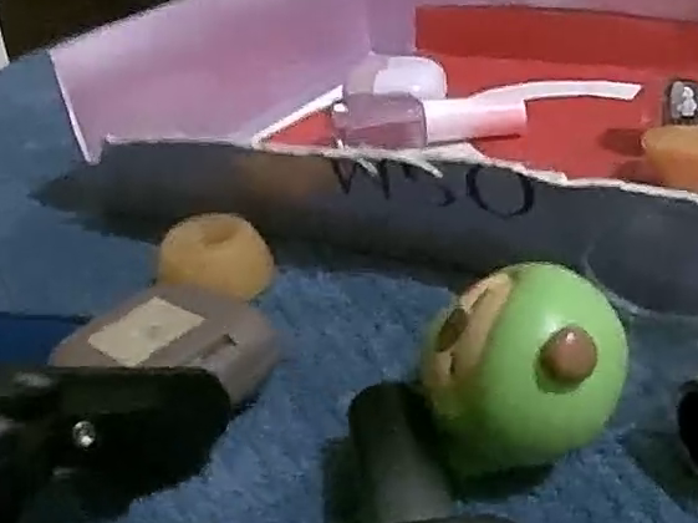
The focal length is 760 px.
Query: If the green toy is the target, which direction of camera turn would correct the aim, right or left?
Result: right
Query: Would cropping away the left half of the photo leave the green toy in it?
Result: yes
